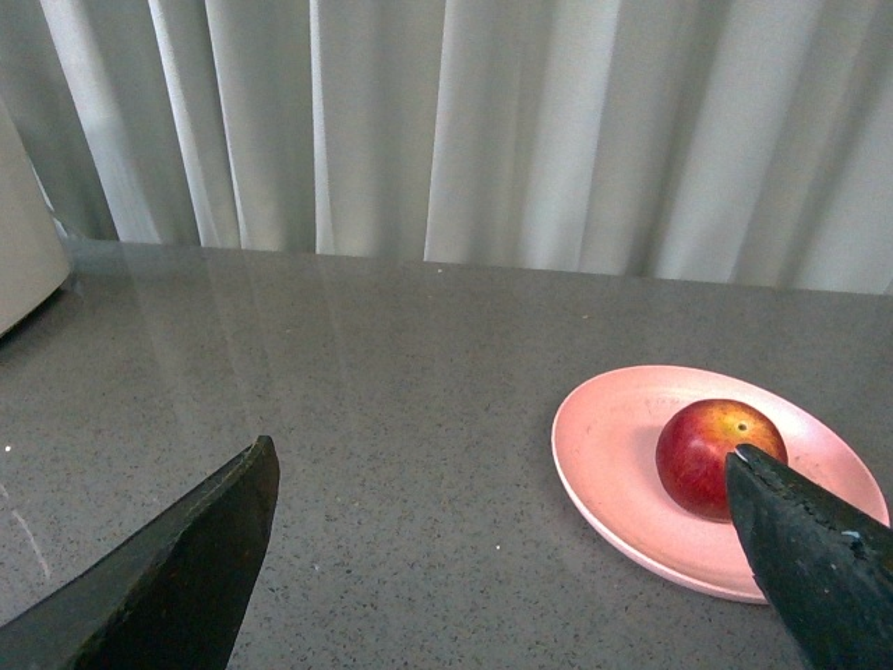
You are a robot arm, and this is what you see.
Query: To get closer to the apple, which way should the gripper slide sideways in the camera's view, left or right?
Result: right
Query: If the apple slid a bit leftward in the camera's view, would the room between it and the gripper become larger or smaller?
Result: smaller
